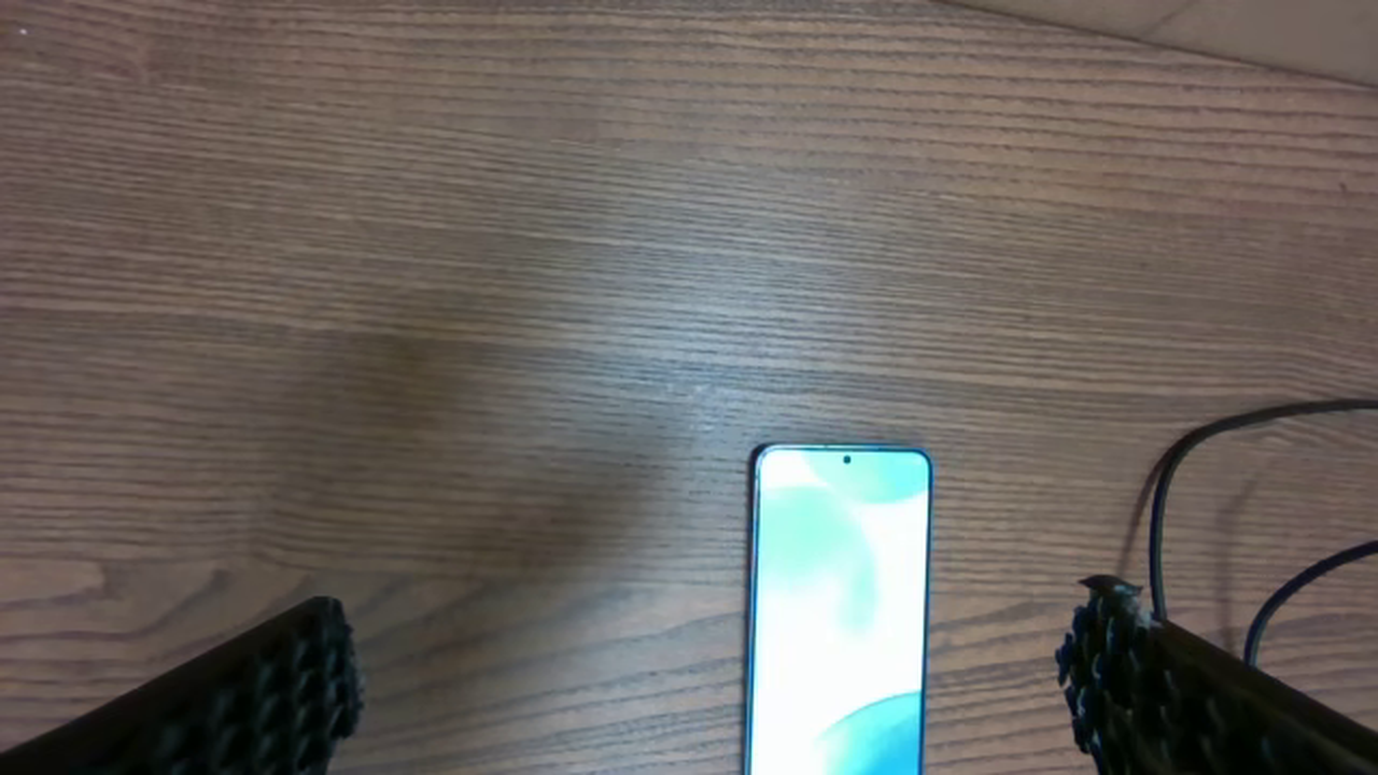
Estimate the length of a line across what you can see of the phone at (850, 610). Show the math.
Real size ≈ 7.5 cm
Edge pixels: (749, 608), (926, 613)
Size in the image = √((926 − 749)² + (613 − 608)²) = 177 px
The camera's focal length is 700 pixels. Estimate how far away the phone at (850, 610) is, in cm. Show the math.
Distance = focal length × real size ÷ size in the image = 700 × 7.5 ÷ 177 = 29.7 cm
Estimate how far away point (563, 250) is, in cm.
27.0
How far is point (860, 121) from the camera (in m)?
0.290
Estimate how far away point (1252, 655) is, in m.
0.317
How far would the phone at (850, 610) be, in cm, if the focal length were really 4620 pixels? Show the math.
Distance = focal length × real size ÷ size in the image = 4620 × 7.5 ÷ 177 = 195.8 cm
